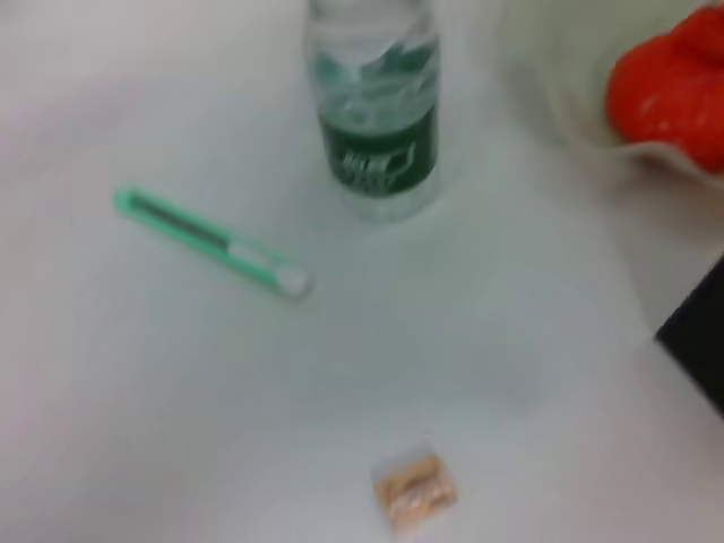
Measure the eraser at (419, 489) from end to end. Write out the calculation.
Real size ≈ 3.2 cm
Opposite edges: (384, 508), (447, 475)
Size in pixels = √((447 - 384)² + (508 - 475)²) = 71 px
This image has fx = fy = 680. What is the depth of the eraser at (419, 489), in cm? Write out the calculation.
Depth = focal length · real size / size in pixels = 680 · 3.2 / 71 = 30.6 cm
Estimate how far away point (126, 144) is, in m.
0.42
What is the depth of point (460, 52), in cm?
43.6
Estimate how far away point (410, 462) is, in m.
0.32
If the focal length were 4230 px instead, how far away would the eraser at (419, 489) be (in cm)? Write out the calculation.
Depth = focal length · real size / size in pixels = 4230 · 3.2 / 71 = 190.6 cm
